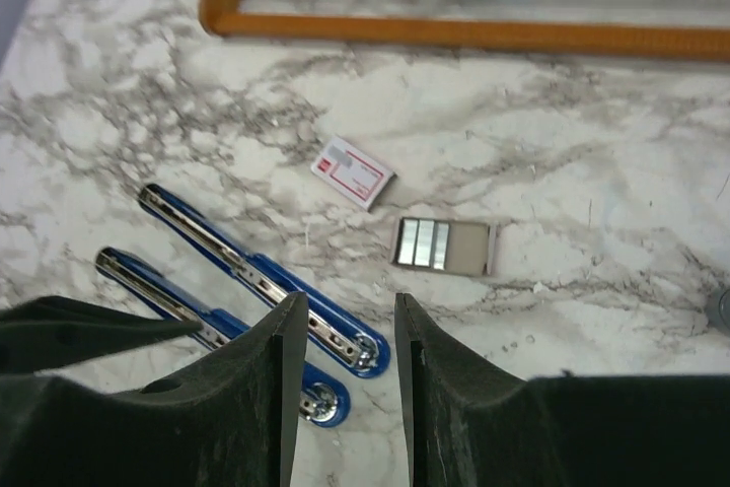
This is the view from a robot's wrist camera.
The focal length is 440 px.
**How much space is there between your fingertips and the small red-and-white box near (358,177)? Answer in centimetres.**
I'd put it at 23.3 cm.

